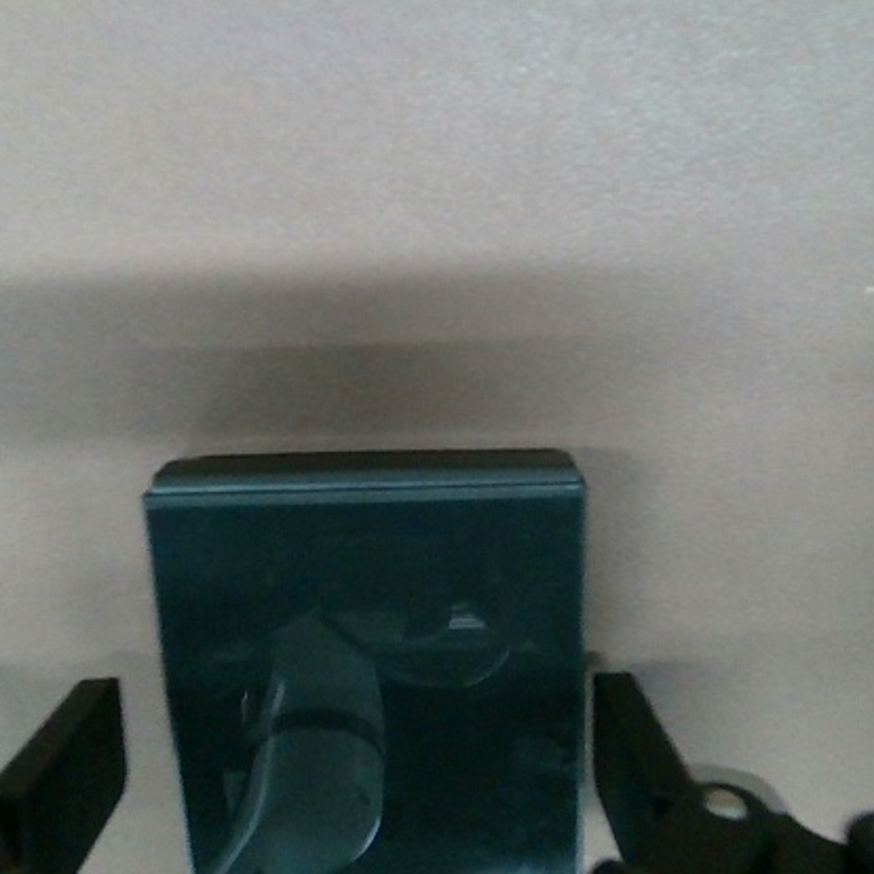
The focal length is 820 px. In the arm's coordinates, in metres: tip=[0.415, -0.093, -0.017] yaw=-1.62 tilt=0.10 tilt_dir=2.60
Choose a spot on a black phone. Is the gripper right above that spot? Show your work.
Black phone: pixel (374, 659)
Spot straight below the gripper: (358, 693)
Gap right in the picture ≈ 0.007 m
Gap up in the picture ≈ 0.024 m
Picture right, in the arm's axes = (cos(yaw), sin(yaw)) = (cos(-1.62), sin(-1.62)) = (-0.049, -0.999)
Picture up, in the arm's axes = (-sin(yaw), cos(yaw)) = (0.999, -0.049)
Move = gap right * picture right + gap up * picture up = 0.007 * (-0.049, -0.999) + 0.024 * (0.999, -0.049) = (0.024, -0.008) m
Target = tip + move = (0.415, -0.093) + (0.024, -0.008) = (0.439, -0.101) m
Distance to move = sqrt(0.024^2 + (-0.008)^2) = 0.025 m
Lined up (within 0.02 m)? 0.025 >= 0.02, so no
